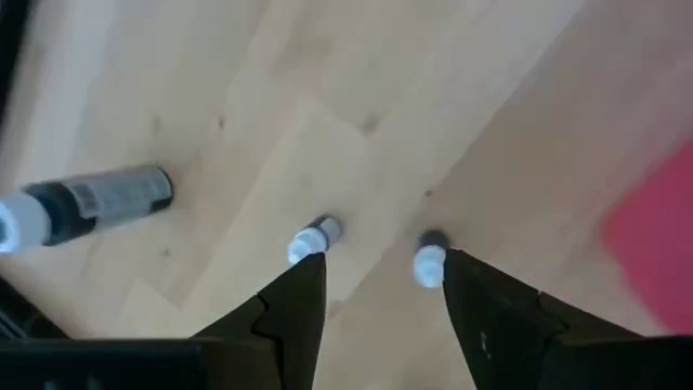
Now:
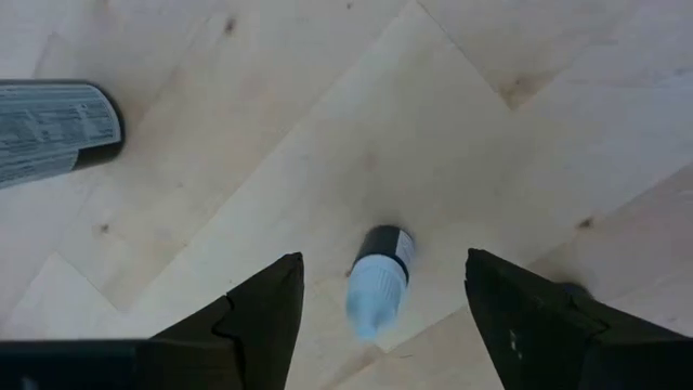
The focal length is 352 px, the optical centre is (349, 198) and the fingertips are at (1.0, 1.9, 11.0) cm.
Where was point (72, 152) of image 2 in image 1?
[147, 204]
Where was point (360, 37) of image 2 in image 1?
[285, 116]
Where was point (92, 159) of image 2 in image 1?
[157, 207]
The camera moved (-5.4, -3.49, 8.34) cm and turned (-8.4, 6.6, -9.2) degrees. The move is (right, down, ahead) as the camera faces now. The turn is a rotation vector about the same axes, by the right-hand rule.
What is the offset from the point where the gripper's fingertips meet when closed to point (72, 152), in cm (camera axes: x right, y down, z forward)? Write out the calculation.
In image 1: (147, 204)
Lens distortion: small
Corrected for the turn = (147, 204) rotated by (8.4, -6.6, 9.2) degrees = (91, 112)
Disparity in y = 112 − 152 = -40 px
Pixels from centre = 112 − 198 = -86 px
Depth = (focal length × move down − pixels from centre × move ahead) ÷ disparity = (352 × (-3.49) − (-86) × 8.34) ÷ (-40) = (-1228.48 − (-717.24)) ÷ (-40) = -511.24 ÷ (-40) = 12.8 cm
Right of the camera = (x − centre x) × depth ÷ focal length = (72 − 349) × 12.8 ÷ 352 = -10.1 cm
Down from the camera = (y − centre y) × depth ÷ focal length = (152 − 198) × 12.8 ÷ 352 = -1.7 cm
Offset = (right, down, depth) − fingertips = (-10.1, -1.7, 12.8) − (1.0, 1.9, 11.0) = (-11.1, -3.6, 1.8) cm
Between the fingers? no
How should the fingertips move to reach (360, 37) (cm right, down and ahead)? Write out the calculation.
In image 1: (285, 116)
Lens distortion: small
Corrected for the turn = (285, 116) rotated by (8.4, -6.6, 9.2) degrees = (257, 43)
Disparity in x = 257 − 360 = -103 px
Pixels from centre = 257 − 349 = -92 px
Depth = (focal length × move right − pixels from centre × move ahead) ÷ disparity = (352 × (-5.4) − (-92) × 8.34) ÷ (-103) = (-1900.8 − (-767.28)) ÷ (-103) = -1133.52 ÷ (-103) = 11.0 cm
Right of the camera = (x − centre x) × depth ÷ focal length = (360 − 349) × 11.0 ÷ 352 = 0.3 cm
Down from the camera = (y − centre y) × depth ÷ focal length = (37 − 198) × 11.0 ÷ 352 = -5.0 cm
Offset = (right, down, depth) − fingertips = (0.3, -5.0, 11.0) − (1.0, 1.9, 11.0) = (-0.7, -6.9, 0.0) cm
Between the fingers? no
